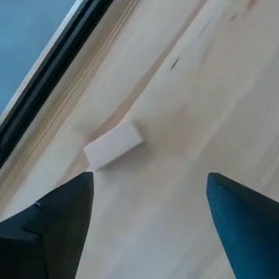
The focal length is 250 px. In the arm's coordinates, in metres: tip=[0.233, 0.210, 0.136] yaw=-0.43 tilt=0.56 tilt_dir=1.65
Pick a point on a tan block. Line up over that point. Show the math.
Tan block: pixel (113, 145)
Where the gripper would land: (186, 180)
Offset right in the picture ≈ -0.072 m
Offset up in the picture ≈ 0.035 m
Picture right, in the arm's axes = (cos(yaw), sin(yaw)) = (cos(-0.43), sin(-0.43)) = (0.909, -0.417)
Picture up, in the arm's axes = (-sin(yaw), cos(yaw)) = (0.417, 0.909)
Move = offset right × picture right + offset up × picture up = -0.072 × (0.909, -0.417) + 0.035 × (0.417, 0.909) = (-0.051, 0.062) m
New position = tip + move = (0.233, 0.210) + (-0.051, 0.062) = (0.182, 0.272) m
Length of the move = √((-0.051)² + 0.062²) = 0.080 m
Already lined up (within 0.02 m)? 0.080 ≥ 0.02, so no
